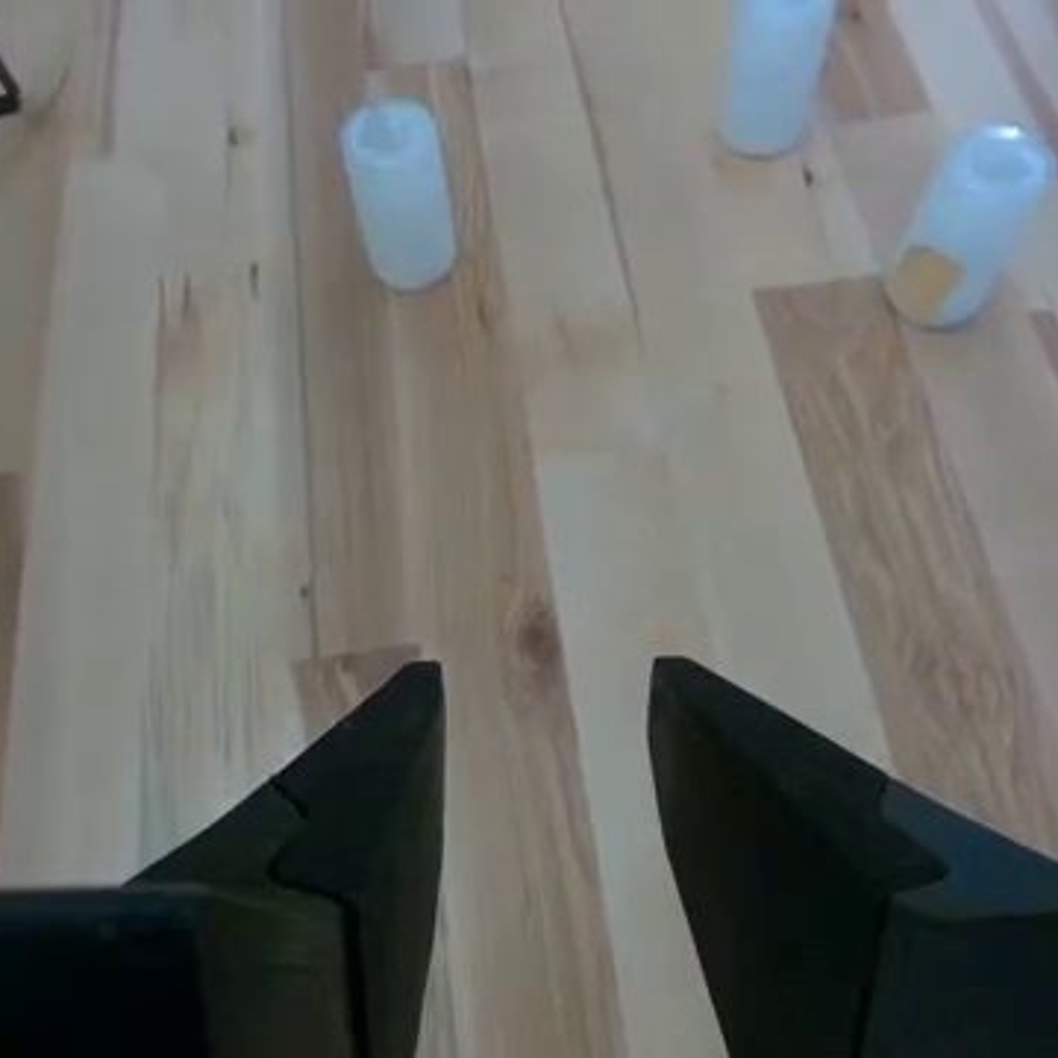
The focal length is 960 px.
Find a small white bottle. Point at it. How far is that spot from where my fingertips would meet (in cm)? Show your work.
Where the fingertips would meet: at (547, 708), depth ≈ 11.0 cm
Small white bottle: at (994, 177), depth ≈ 28.5 cm
Ahead = object depth − fingertip depth = 28.5 − 11.0 = 17.5 cm
Right of the fingertips ≈ 15.2 cm
Down from the fingertips ≈ -12.9 cm
Straight-line distance = √(ahead² + right² + down²) = √(17.5² + 15.2² + (-12.9)²) = 26.5 cm
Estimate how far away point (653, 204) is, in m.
0.365
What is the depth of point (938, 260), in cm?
30.3
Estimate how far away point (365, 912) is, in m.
0.062
